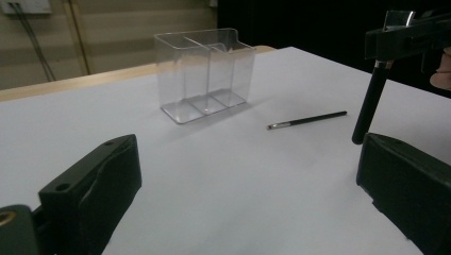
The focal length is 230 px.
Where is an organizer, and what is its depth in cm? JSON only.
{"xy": [204, 58], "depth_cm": 26.9}
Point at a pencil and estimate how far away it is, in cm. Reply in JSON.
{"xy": [290, 123], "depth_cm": 32.3}
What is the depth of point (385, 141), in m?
0.079
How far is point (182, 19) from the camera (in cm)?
156.1
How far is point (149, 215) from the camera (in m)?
0.192
